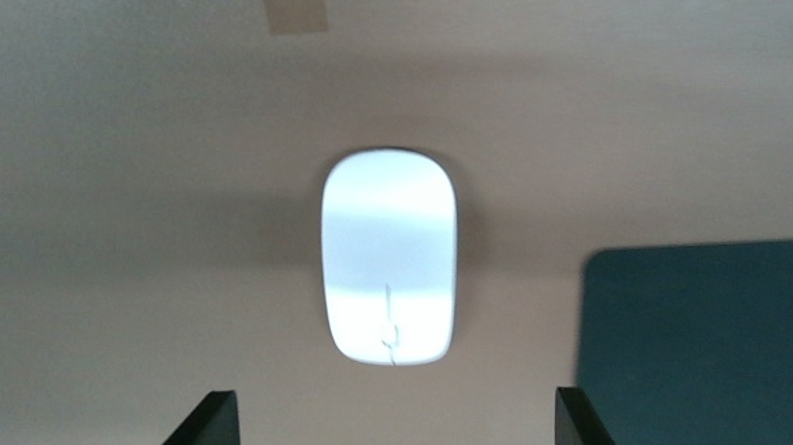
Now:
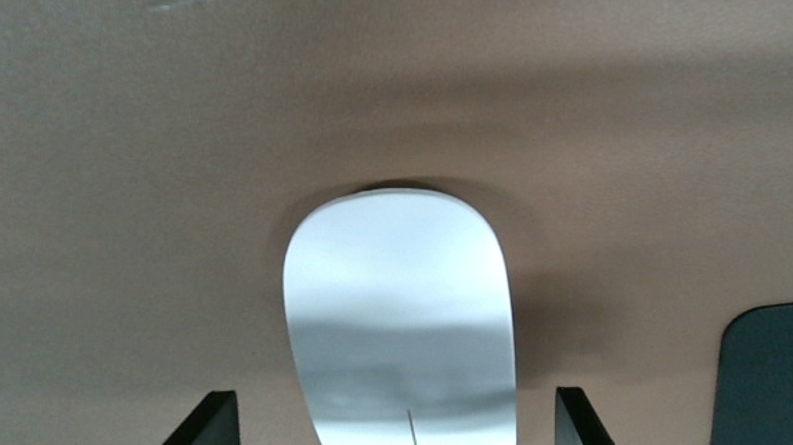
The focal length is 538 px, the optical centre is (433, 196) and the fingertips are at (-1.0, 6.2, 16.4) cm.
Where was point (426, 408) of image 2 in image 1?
[400, 284]
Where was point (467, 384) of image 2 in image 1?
[425, 274]
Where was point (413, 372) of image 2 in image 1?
[392, 263]
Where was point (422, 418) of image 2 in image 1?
[396, 289]
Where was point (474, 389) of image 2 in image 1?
[430, 277]
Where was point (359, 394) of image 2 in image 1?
[360, 272]
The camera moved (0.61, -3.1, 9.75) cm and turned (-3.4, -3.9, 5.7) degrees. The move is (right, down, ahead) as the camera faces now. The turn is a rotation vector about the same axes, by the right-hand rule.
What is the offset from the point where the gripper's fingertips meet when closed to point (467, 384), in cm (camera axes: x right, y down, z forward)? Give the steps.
In image 1: (425, 274)
Lens distortion: small
Without the rotation = (425, 274) rotated by (3.4, 3.9, -5.7) degrees = (468, 240)
Shift in y = 240 - 384 = -144 px
Pixels from centre = 240 - 196 = 44 px
Depth = (focal length × move down - pixels from centre × move ahead) / shift = (538 × (-3.1) - 44 × 9.75) / (-144) = (-1667.8 - 429) / (-144) = -2096.8 / (-144) = 14.6 cm
Right of the camera = (x - centre x) × depth / focal length = (467 - 433) × 14.6 / 538 = 0.9 cm
Down from the camera = (y - centre y) × depth / focal length = (384 - 196) × 14.6 / 538 = 5.1 cm
Offset = (right, down, depth) - fingertips = (0.9, 5.1, 14.6) - (-1.0, 6.2, 16.4) = (1.9, -1.1, -1.8) cm
Between the fingers? maybe
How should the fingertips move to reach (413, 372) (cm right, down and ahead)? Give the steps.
In image 1: (392, 263)
Lens distortion: small
Without the rotation = (392, 263) rotated by (3.4, 3.9, -5.7) degrees = (434, 233)
Shift in y = 233 - 372 = -139 px
Pixels from centre = 233 - 196 = 37 px
Depth = (focal length × move down - pixels from centre × move ahead) / shift = (538 × (-3.1) - 37 × 9.75) / (-139) = (-1667.8 - 360.75) / (-139) = -2028.55 / (-139) = 14.6 cm
Right of the camera = (x - centre x) × depth / focal length = (413 - 433) × 14.6 / 538 = -0.5 cm
Down from the camera = (y - centre y) × depth / focal length = (372 - 196) × 14.6 / 538 = 4.8 cm
Offset = (right, down, depth) - fingertips = (-0.5, 4.8, 14.6) - (-1.0, 6.2, 16.4) = (0.5, -1.4, -1.8) cm
Between the fingers? maybe
